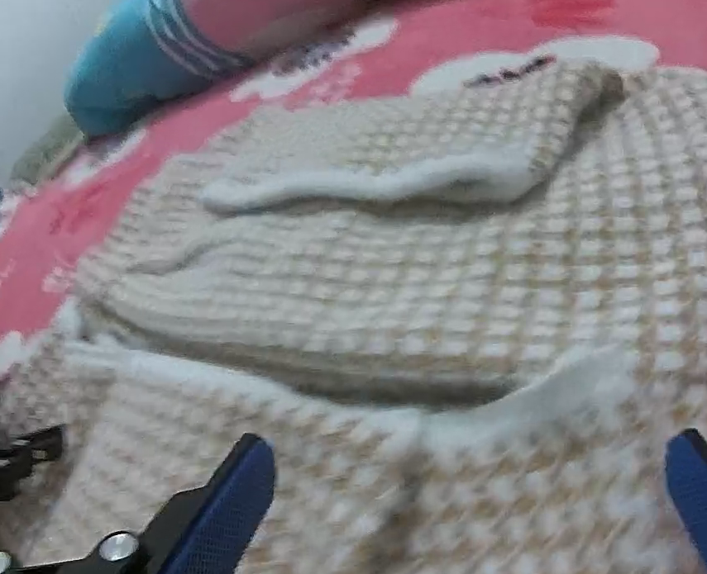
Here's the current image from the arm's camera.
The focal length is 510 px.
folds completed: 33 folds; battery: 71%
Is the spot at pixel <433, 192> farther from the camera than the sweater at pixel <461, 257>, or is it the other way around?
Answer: spot at pixel <433, 192>
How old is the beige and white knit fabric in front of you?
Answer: I can't tell its age from the image.
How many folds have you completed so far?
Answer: 33 folds
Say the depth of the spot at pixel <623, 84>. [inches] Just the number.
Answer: 9
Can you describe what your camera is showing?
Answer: A beige and white checked knit garment or cloth lies partly folded on a pink flower-printed cover, with a blue and pink item behind it and blue-padded gripper fingers at the bottom edge.
